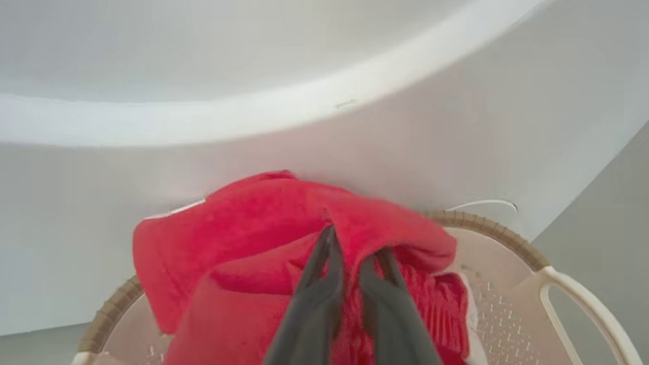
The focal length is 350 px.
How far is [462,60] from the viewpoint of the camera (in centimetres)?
15.8

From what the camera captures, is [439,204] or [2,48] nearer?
[2,48]

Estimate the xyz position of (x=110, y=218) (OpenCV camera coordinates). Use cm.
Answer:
(-12.5, 2.1, 21.1)

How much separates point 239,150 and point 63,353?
0.955 ft

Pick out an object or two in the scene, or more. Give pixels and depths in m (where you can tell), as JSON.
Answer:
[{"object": "basket", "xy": [565, 286]}, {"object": "red fabric", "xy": [265, 228]}, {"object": "washing machine", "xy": [251, 72], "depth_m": 0.164}]

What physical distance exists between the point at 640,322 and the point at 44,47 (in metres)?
0.51

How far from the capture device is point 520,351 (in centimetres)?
21.6

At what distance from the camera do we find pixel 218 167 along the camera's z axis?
19.1cm

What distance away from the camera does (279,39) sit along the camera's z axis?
0.15m

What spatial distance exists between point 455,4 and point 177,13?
0.12 metres

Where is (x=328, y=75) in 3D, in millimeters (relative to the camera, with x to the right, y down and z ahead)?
(2, -51, 165)

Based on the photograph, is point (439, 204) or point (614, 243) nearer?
point (439, 204)

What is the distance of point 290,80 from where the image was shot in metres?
0.17

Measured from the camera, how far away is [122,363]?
0.708 feet

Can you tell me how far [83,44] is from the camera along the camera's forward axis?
144 millimetres

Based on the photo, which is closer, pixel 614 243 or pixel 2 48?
pixel 2 48

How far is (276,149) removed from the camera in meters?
0.19

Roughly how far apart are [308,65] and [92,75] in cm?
9.4
